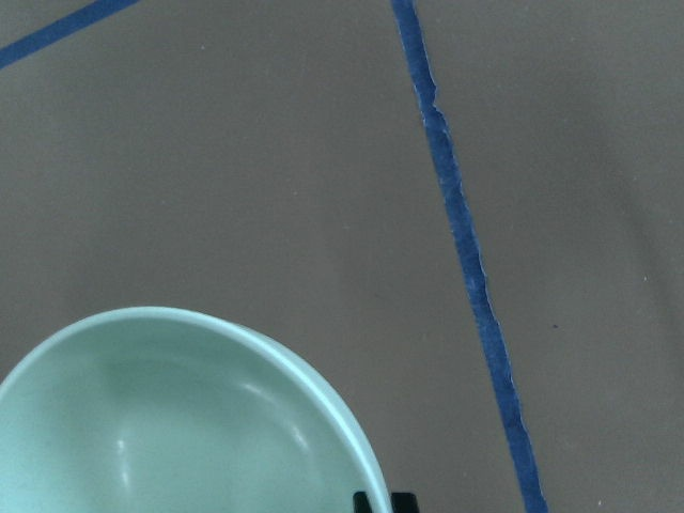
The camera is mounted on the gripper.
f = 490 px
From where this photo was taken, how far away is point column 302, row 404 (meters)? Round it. 0.18 m
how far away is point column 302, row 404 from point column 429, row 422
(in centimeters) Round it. 8 cm
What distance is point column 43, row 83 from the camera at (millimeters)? 273 mm
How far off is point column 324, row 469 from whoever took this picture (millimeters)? 182 mm
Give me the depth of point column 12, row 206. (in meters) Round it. 0.29 m
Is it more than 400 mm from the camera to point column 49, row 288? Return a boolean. false
